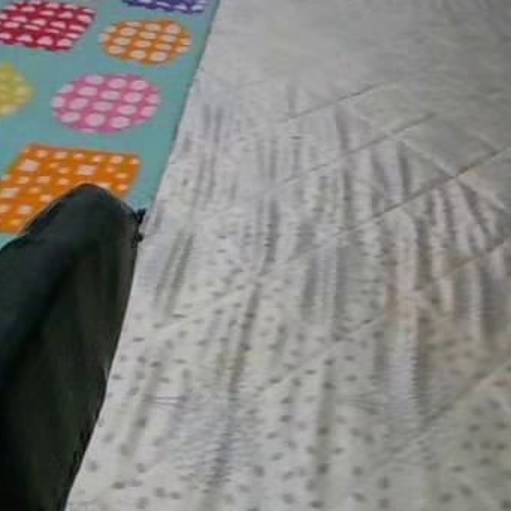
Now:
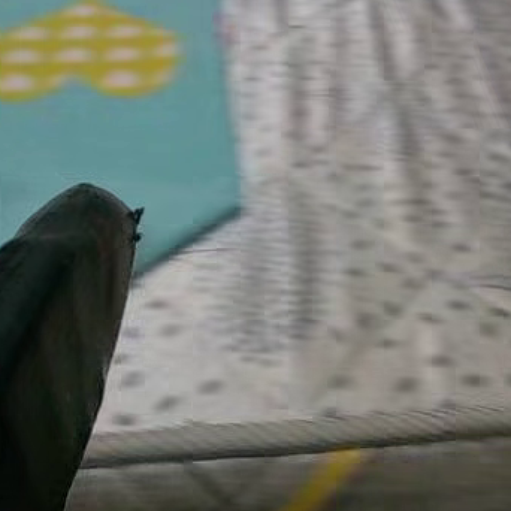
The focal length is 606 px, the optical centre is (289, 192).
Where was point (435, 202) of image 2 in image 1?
out of view
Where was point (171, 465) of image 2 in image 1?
out of view
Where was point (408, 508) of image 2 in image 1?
out of view
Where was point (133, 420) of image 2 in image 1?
out of view
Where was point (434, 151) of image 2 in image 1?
[237, 482]
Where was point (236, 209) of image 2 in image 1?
out of view
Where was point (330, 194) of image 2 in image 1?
out of view
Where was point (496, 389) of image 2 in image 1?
out of view
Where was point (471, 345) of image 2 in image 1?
out of view
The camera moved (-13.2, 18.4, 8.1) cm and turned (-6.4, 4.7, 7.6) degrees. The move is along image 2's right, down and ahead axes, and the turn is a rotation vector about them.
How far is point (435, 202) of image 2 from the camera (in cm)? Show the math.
In image 1: out of view, so can't triangulate
Depth ≈ 32.8 cm
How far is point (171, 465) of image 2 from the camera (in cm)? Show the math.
In image 1: out of view, so can't triangulate
Depth ≈ 22.4 cm
